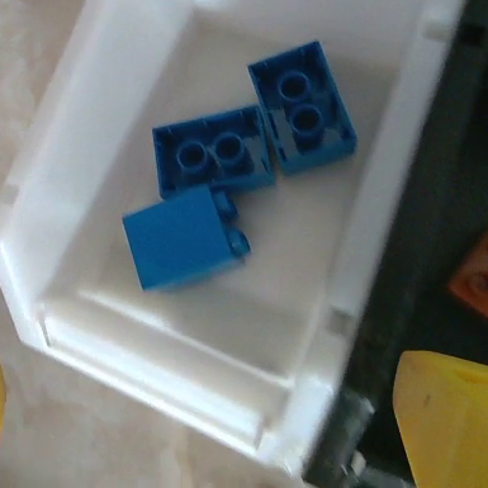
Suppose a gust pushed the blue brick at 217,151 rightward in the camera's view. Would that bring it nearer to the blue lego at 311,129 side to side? yes
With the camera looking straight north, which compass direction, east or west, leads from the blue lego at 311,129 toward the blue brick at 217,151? west
